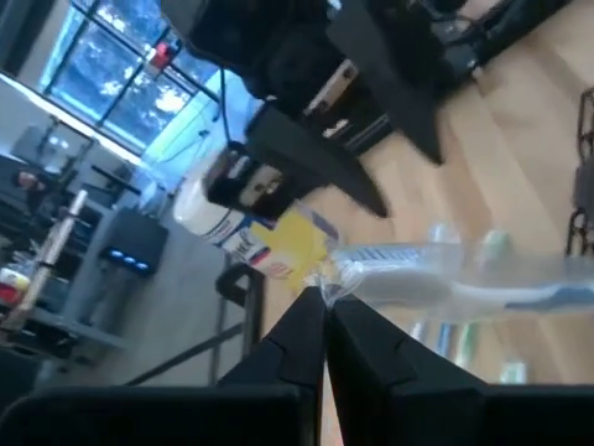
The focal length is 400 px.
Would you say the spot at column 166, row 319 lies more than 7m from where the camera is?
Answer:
No.
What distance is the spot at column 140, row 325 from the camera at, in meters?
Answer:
~3.34m.
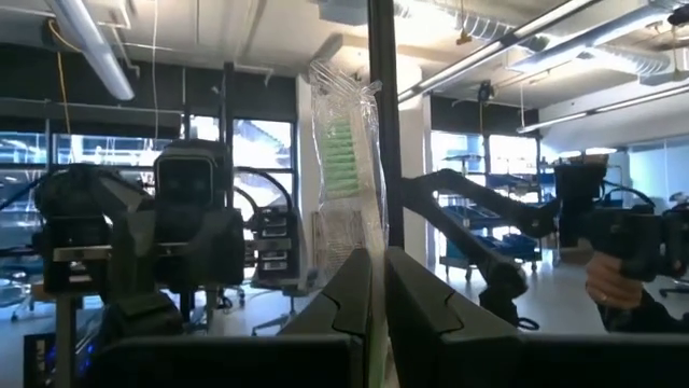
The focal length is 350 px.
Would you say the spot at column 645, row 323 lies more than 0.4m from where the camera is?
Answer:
Yes.
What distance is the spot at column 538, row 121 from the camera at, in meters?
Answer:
~5.58m.
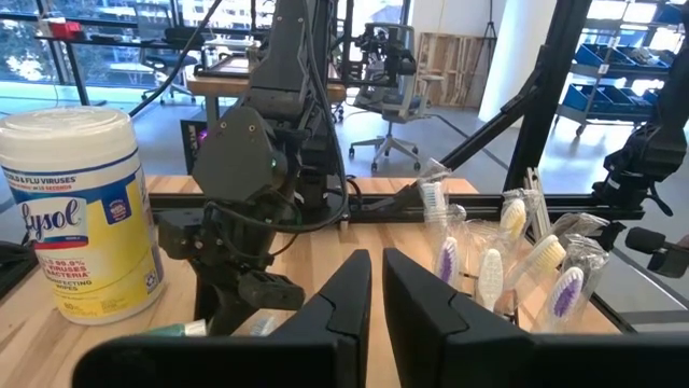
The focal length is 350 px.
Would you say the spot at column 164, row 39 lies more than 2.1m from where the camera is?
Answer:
Yes.
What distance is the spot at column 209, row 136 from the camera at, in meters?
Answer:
~0.28m.
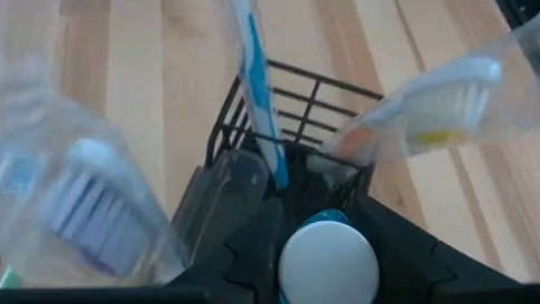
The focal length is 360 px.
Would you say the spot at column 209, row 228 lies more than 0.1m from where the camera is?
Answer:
Yes.
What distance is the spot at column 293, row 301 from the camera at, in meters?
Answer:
~0.08m.
